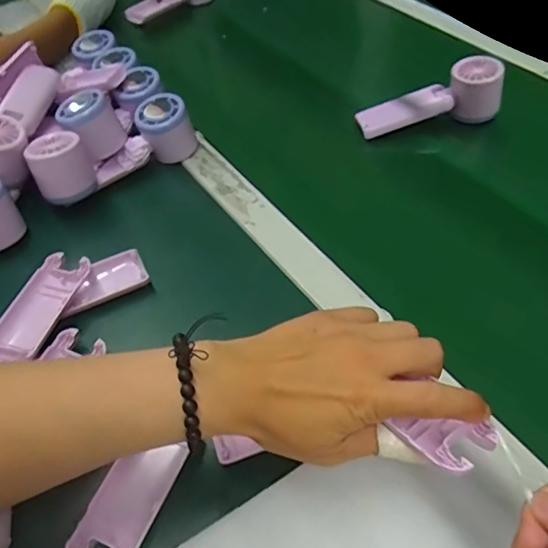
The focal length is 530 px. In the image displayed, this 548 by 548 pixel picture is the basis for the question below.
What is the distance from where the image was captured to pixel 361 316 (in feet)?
1.120

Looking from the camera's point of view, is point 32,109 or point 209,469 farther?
point 32,109

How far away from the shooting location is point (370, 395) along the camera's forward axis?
0.936 ft

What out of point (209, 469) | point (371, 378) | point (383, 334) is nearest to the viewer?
point (371, 378)

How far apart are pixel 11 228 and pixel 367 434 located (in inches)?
15.44

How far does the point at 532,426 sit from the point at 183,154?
0.550 m

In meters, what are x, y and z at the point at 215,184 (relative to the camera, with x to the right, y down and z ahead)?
(-0.063, -0.096, 0.568)

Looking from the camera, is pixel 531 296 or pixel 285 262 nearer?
pixel 285 262

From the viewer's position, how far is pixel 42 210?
561 millimetres

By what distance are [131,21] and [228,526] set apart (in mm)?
743

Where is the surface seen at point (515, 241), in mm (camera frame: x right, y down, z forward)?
(314, -42, 690)

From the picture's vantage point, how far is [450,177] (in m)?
0.691

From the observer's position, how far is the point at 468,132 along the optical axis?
661mm

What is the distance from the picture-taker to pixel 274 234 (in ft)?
1.695

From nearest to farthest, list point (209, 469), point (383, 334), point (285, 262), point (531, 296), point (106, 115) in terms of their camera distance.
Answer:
point (383, 334), point (209, 469), point (285, 262), point (106, 115), point (531, 296)

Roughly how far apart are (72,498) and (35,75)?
1.514 ft

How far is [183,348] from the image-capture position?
29.9cm

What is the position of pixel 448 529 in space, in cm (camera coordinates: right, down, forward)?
(10.5, 15.4, 32.0)

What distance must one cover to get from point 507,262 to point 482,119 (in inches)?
7.71

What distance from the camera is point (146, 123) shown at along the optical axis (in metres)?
0.565

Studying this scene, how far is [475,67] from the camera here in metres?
0.589

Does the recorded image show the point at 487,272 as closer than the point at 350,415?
No

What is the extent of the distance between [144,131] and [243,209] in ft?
0.464
